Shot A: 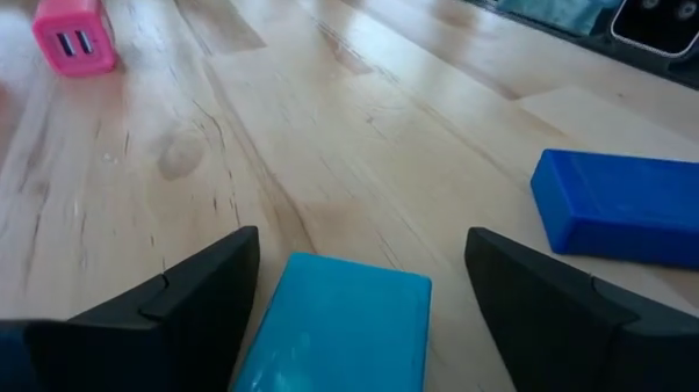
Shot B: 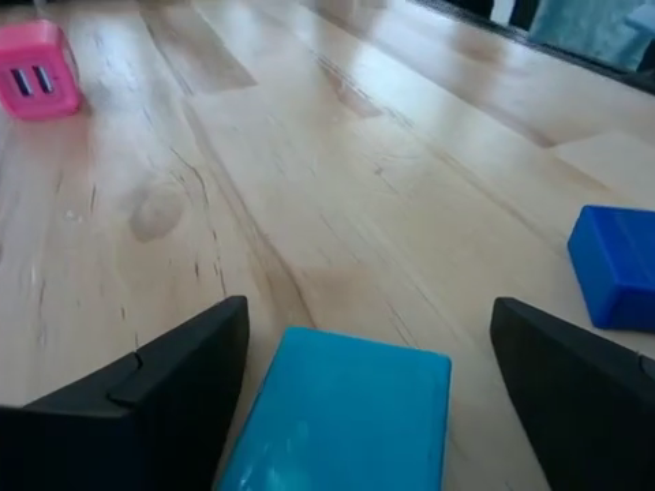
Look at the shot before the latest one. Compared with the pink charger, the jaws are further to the right in the image.
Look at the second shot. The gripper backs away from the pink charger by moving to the right.
